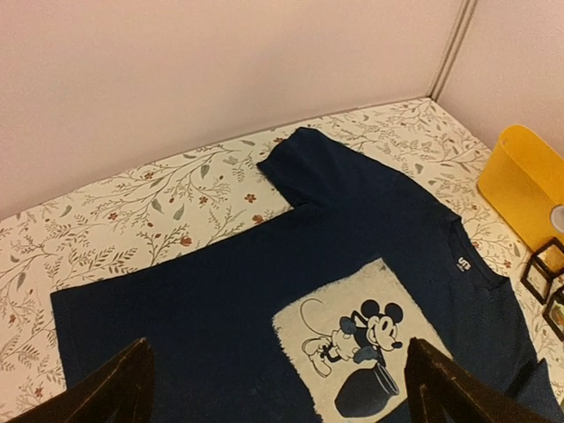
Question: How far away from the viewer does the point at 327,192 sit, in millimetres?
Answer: Approximately 464 mm

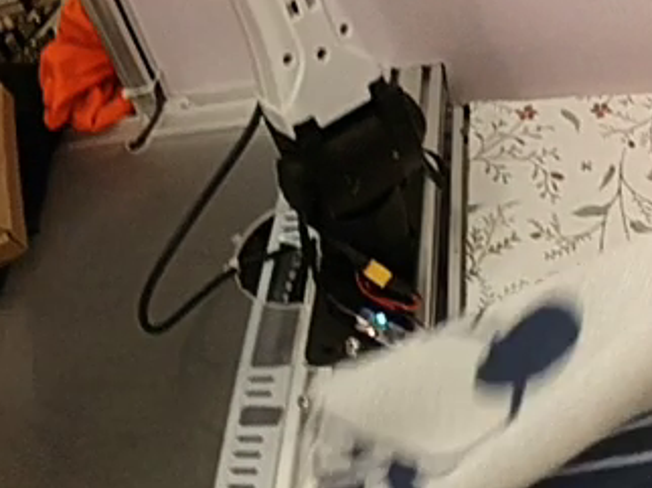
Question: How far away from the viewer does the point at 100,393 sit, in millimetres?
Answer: Approximately 482 mm

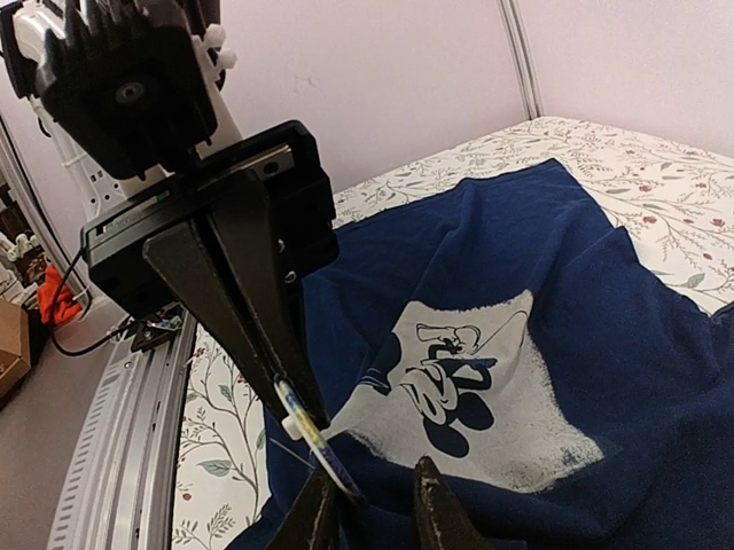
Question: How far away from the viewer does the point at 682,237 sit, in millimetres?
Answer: Approximately 274 mm

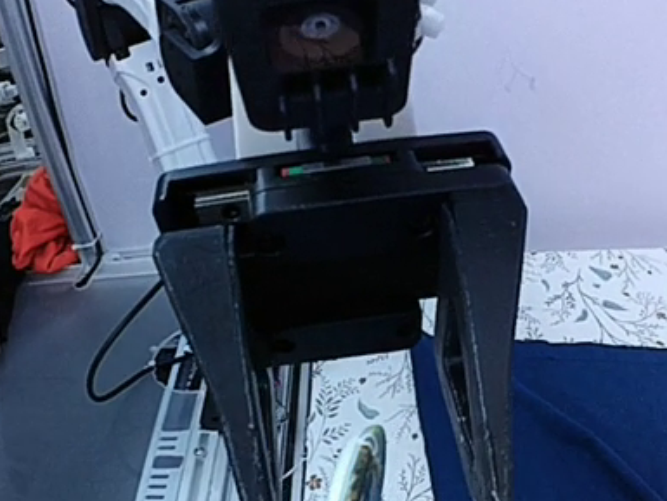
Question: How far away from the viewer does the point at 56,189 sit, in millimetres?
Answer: Approximately 722 mm

